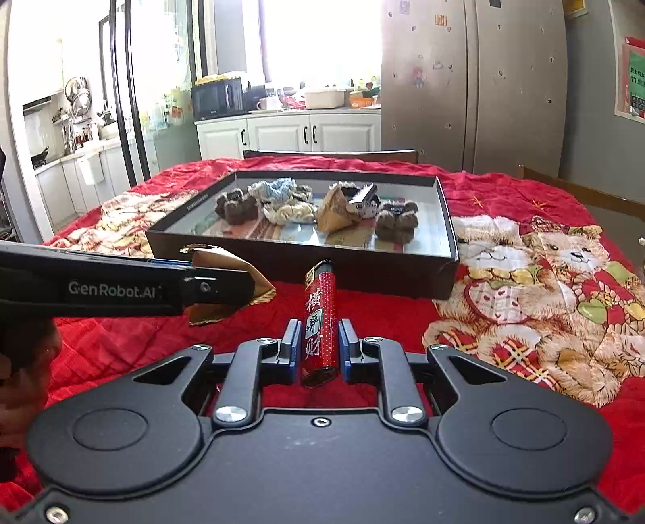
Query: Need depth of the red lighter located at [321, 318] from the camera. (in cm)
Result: approximately 13.8 centimetres
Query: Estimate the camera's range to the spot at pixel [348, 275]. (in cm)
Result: approximately 25.1 centimetres
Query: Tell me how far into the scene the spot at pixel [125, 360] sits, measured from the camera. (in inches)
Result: approximately 7.6 inches
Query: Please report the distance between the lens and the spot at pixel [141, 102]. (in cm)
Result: approximately 162.1 centimetres
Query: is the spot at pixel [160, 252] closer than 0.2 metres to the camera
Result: no
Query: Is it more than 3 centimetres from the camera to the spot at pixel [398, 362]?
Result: yes
